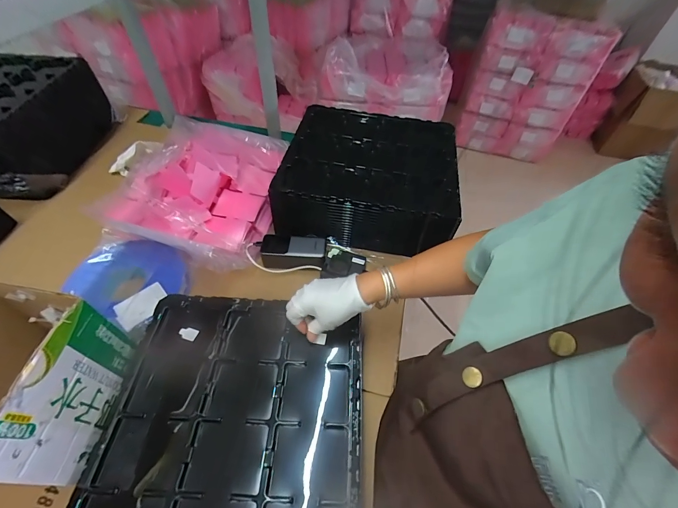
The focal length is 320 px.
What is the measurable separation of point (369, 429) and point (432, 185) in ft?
1.537

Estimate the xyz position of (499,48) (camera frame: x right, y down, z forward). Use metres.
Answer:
(1.001, -1.285, 1.970)

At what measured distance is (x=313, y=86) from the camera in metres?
2.110

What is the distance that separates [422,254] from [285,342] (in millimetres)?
255

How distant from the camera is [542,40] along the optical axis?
76.91 inches

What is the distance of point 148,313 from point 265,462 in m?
0.317

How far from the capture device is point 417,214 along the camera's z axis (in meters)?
0.600

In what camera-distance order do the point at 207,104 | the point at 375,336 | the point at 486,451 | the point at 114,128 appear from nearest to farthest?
the point at 486,451 < the point at 375,336 < the point at 114,128 < the point at 207,104

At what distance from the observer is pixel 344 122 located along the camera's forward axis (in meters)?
0.794

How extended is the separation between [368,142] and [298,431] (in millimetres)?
608

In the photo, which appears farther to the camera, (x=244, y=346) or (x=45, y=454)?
(x=244, y=346)

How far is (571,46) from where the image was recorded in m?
1.852

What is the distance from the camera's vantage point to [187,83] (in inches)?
73.24

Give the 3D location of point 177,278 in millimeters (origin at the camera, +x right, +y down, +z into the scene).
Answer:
(-316, 48, 615)

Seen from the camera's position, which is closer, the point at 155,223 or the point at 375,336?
the point at 375,336

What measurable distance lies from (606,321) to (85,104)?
3.935 ft

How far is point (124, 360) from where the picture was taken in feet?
1.529

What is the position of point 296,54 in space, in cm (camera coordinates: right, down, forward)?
(-25.2, -117.1, 185.2)

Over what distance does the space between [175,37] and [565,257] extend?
208.2 centimetres

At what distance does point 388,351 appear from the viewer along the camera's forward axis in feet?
1.821

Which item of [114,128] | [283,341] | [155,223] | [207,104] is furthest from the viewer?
[207,104]

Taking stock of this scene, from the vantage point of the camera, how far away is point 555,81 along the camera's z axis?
193.6cm

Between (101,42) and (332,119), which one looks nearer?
(332,119)
